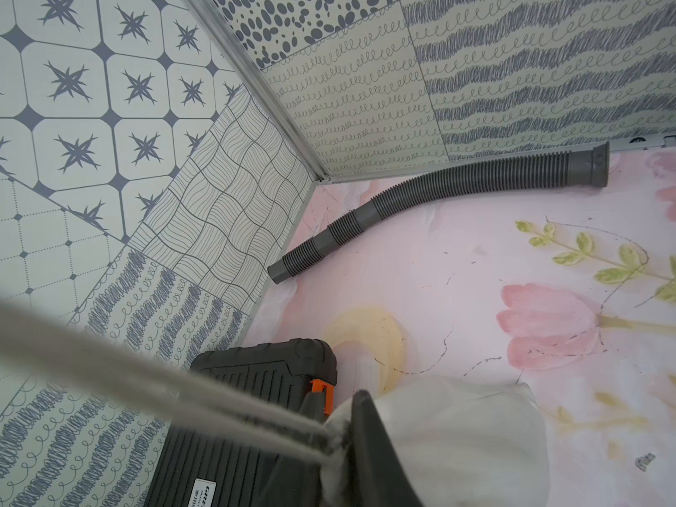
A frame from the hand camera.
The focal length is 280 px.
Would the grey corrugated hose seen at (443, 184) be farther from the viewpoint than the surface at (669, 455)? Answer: yep
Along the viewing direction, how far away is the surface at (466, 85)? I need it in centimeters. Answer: about 46.6 cm
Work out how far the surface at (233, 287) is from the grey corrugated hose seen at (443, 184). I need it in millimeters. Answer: about 452 mm
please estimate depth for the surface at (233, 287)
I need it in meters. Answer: about 0.601 m
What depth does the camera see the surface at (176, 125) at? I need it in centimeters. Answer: about 49.4 cm
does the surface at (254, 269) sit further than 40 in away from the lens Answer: nope
